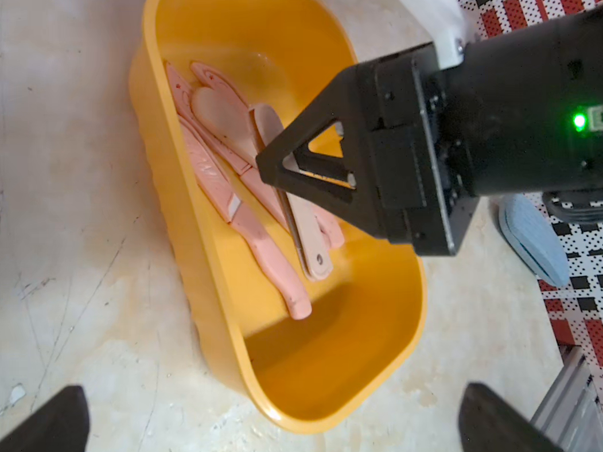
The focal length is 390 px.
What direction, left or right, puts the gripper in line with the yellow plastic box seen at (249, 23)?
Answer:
Left.
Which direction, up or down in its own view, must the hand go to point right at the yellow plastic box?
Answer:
Up.
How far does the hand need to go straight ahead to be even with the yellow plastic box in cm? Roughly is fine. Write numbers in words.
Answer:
Twenty-four centimetres.
